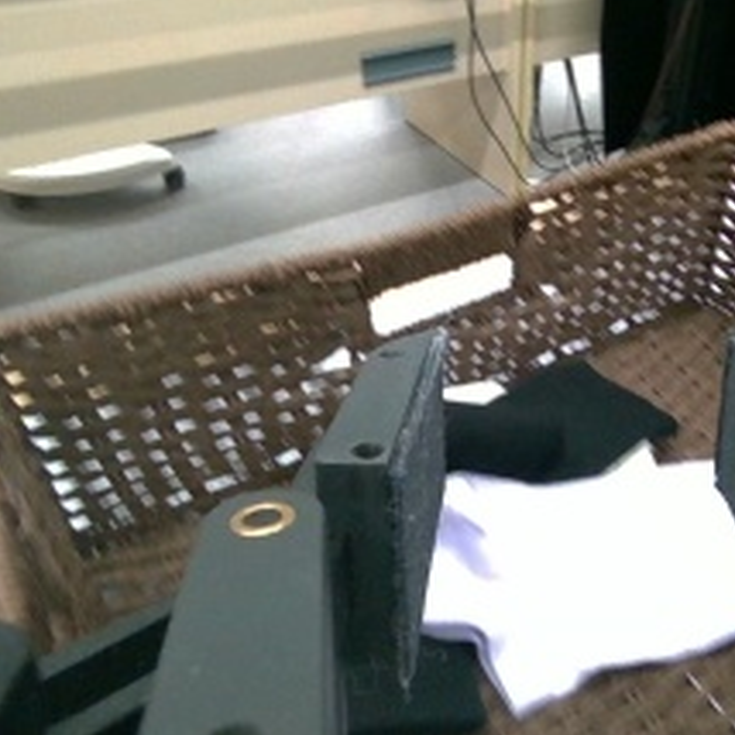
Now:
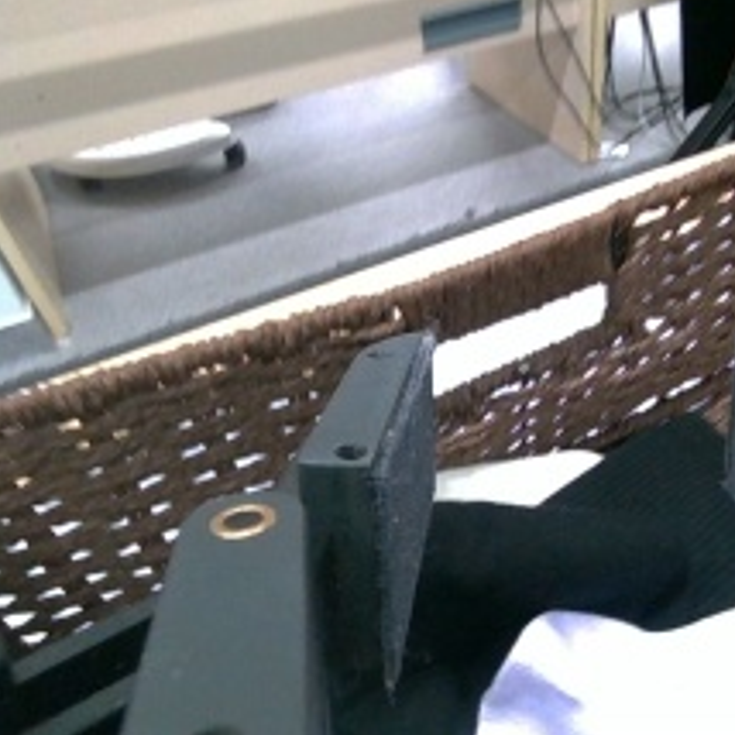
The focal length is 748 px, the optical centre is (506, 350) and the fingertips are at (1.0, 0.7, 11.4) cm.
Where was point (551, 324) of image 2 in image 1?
[470, 284]
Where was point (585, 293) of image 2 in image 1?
[493, 261]
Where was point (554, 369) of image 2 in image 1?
[471, 319]
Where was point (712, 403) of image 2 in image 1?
[596, 358]
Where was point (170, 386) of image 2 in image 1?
[193, 304]
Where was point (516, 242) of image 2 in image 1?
[444, 218]
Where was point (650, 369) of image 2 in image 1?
[546, 326]
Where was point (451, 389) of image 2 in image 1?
[397, 331]
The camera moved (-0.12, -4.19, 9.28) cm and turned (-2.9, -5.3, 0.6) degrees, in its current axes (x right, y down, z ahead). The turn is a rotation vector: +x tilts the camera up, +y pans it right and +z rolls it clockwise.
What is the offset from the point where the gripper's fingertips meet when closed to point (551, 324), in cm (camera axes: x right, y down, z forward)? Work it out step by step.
Match in image 1: (470, 284)
Lens distortion: small
Without the rotation = (470, 284) rotated by (2.9, 5.3, -0.6) degrees = (538, 246)
Disparity in y = 246 − 324 = -78 px
Pixels from centre = 246 − 350 = -104 px
Depth = (focal length × move down − pixels from centre × move ahead) ÷ disparity = (748 × (-4.19) − (-104) × 9.28) ÷ (-78) = (-3134.12 − (-965.12)) ÷ (-78) = -2169 ÷ (-78) = 27.8 cm
Right of the camera = (x − centre x) × depth ÷ focal length = (551 − 506) × 27.8 ÷ 748 = 1.7 cm
Down from the camera = (y − centre y) × depth ÷ focal length = (324 − 350) × 27.8 ÷ 748 = -1.0 cm
Offset = (right, down, depth) − fingertips = (1.7, -1.0, 27.8) − (1.0, 0.7, 11.4) = (0.7, -1.7, 16.4) cm
If I closed now, would that point be between the fingertips? no
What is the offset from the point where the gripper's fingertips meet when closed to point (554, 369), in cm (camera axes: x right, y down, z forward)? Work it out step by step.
Match in image 1: (471, 319)
Lens distortion: small
Without the rotation = (471, 319) rotated by (2.9, 5.3, -0.6) degrees = (540, 281)
Disparity in y = 281 − 369 = -88 px
Pixels from centre = 281 − 350 = -69 px
Depth = (focal length × move down − pixels from centre × move ahead) ÷ disparity = (748 × (-4.19) − (-69) × 9.28) ÷ (-88) = (-3134.12 − (-640.32)) ÷ (-88) = -2493.8 ÷ (-88) = 28.3 cm
Right of the camera = (x − centre x) × depth ÷ focal length = (554 − 506) × 28.3 ÷ 748 = 1.8 cm
Down from the camera = (y − centre y) × depth ÷ focal length = (369 − 350) × 28.3 ÷ 748 = 0.7 cm
Offset = (right, down, depth) − fingertips = (1.8, 0.7, 28.3) − (1.0, 0.7, 11.4) = (0.8, 0.0, 16.9) cm
If I closed now, would that point be between the fingertips? no
